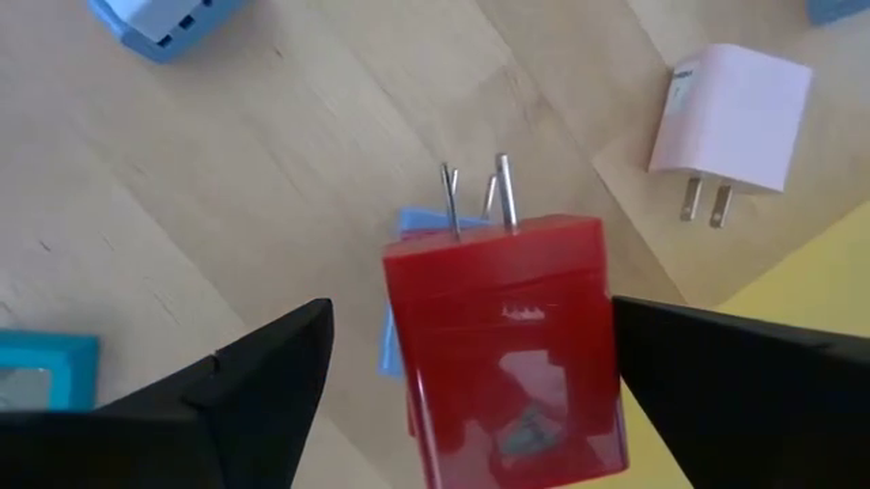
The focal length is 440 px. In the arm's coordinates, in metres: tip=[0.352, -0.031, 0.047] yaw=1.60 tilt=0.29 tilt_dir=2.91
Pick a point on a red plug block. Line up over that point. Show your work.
Red plug block: at (503, 340)
Spot straight below the gripper: (477, 317)
Error right in the picture ≈ 0.002 m
Error up in the picture ≈ 0.001 m
Picture right, in the arm's axes = (cos(yaw), sin(yaw)) = (cos(1.60), sin(1.60)) = (-0.029, 1.000)
Picture up, in the arm's axes = (-sin(yaw), cos(yaw)) = (-1.000, -0.029)
Move = error right × picture right + error up × picture up = 0.002 × (-0.029, 1.000) + 0.001 × (-1.000, -0.029) = (-0.001, 0.002) m
Target = tip + move = (0.352, -0.031) + (-0.001, 0.002) = (0.351, -0.029) m
Length of the move = √((-0.001)² + 0.002²) = 0.002 m
Lined up before the move (within 0.02 m)? 0.002 < 0.02, so yes
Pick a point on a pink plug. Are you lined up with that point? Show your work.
Pink plug: at (734, 116)
Spot straight below the gripper: (477, 317)
Error right in the picture ≈ 0.094 m
Error up in the picture ≈ 0.058 m
Picture right, in the arm's axes = (cos(yaw), sin(yaw)) = (cos(1.60), sin(1.60)) = (-0.029, 1.000)
Picture up, in the arm's axes = (-sin(yaw), cos(yaw)) = (-1.000, -0.029)
Move = error right × picture right + error up × picture up = 0.094 × (-0.029, 1.000) + 0.058 × (-1.000, -0.029) = (-0.061, 0.092) m
Target = tip + move = (0.352, -0.031) + (-0.061, 0.092) = (0.291, 0.061) m
Length of the move = √((-0.061)² + 0.092²) = 0.110 m
Lined up (within 0.02 m)? 0.110 ≥ 0.02, so no
